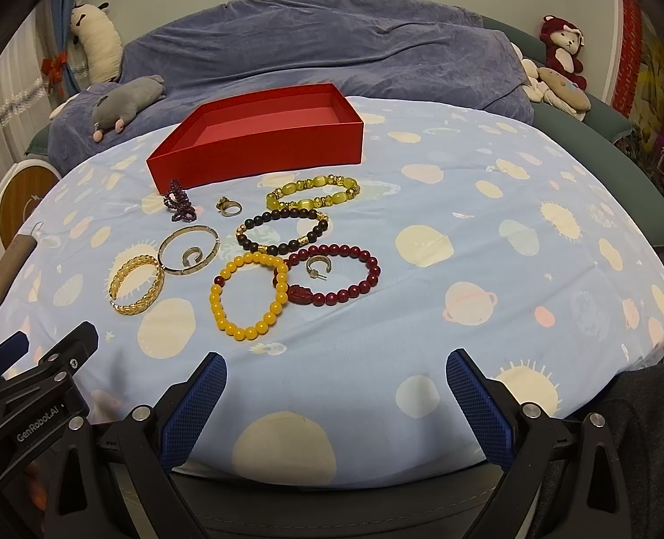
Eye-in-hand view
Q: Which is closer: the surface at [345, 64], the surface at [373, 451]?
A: the surface at [373, 451]
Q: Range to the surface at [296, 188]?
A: 25.4 centimeters
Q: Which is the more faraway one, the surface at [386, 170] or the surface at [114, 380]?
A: the surface at [386, 170]
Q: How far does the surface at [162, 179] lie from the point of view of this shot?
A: 25.9 centimeters
